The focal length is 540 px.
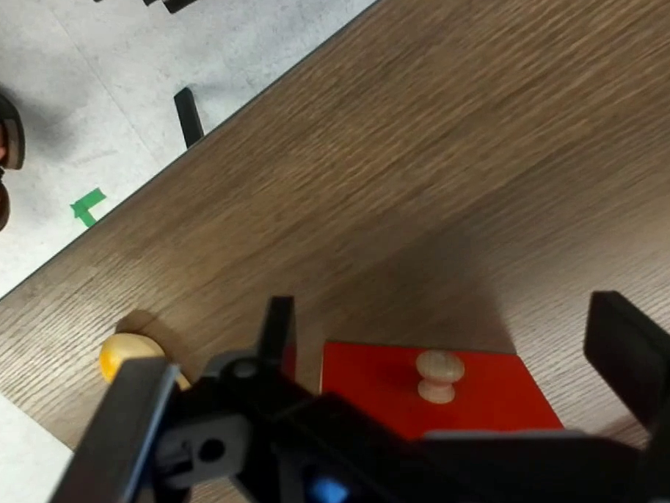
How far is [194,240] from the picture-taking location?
0.29m

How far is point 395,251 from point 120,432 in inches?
8.23

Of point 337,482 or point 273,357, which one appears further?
point 273,357

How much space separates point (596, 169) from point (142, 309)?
0.838 ft

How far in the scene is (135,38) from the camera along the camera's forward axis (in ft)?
3.04

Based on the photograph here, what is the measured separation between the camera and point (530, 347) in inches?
12.21

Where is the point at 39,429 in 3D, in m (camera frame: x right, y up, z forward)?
(-0.682, -0.411, 1.268)

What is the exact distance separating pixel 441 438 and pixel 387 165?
189 millimetres

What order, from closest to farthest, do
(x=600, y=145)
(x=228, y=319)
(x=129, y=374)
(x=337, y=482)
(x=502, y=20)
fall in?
(x=337, y=482)
(x=129, y=374)
(x=502, y=20)
(x=600, y=145)
(x=228, y=319)

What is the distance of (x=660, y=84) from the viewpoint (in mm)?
245

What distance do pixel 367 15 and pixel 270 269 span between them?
0.450ft

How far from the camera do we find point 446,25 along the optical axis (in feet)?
0.79

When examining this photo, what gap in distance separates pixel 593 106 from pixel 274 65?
750mm

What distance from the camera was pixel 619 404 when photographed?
1.057 feet

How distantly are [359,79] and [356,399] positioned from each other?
153 millimetres

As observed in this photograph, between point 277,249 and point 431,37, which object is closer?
point 431,37

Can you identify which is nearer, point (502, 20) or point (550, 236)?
point (502, 20)

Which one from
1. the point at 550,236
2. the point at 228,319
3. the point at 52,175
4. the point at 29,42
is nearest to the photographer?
the point at 550,236

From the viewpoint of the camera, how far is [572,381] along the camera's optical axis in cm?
31.8

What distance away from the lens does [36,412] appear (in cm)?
34.8

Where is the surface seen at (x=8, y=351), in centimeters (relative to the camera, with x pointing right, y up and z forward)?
(-19.5, -6.0, 32.9)

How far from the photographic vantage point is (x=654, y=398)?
0.12 m

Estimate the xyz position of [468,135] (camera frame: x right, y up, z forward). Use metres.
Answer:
(0.065, 0.056, 0.260)
